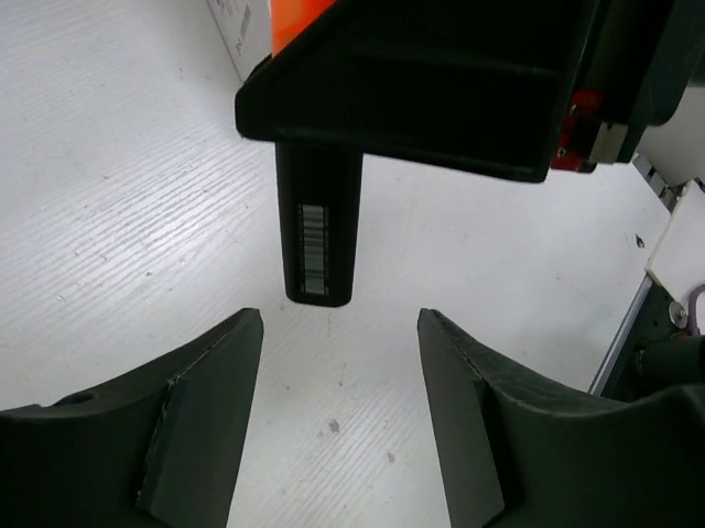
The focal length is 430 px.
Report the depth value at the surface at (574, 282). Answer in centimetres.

41.2 centimetres

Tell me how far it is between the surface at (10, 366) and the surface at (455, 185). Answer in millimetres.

331 millimetres

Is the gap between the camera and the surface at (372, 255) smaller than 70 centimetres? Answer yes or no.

yes

